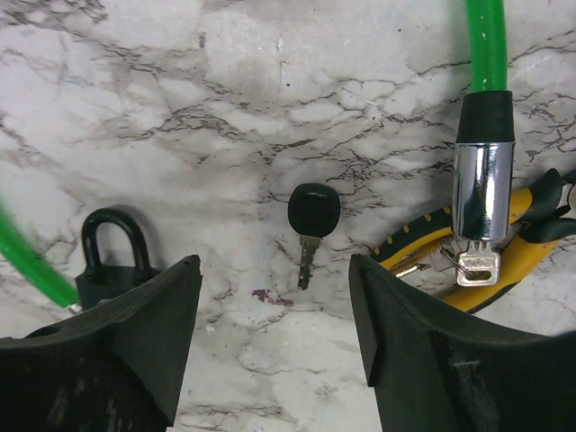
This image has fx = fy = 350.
Which word wrongly describes where the key @ (479,263) is relative to the black padlock @ (101,283), left or right? Answer: left
If this image were split down the middle into two tiles, which tile would lack the silver cylinder @ (482,164), right or left? Answer: left
Does nudging the yellow-handled pliers @ (535,209) on its left side, as the camera sees it, move it farther or closer, relative to the black padlock @ (101,283)? Answer: farther
Cutting the print down the middle and keeping only the right piece, would you still have most of the key @ (479,263)? Answer: yes
With y measured upward from the image's bottom edge, which of the black padlock @ (101,283) or the yellow-handled pliers @ (535,209) comes first when sorting by y descending? Answer: the yellow-handled pliers
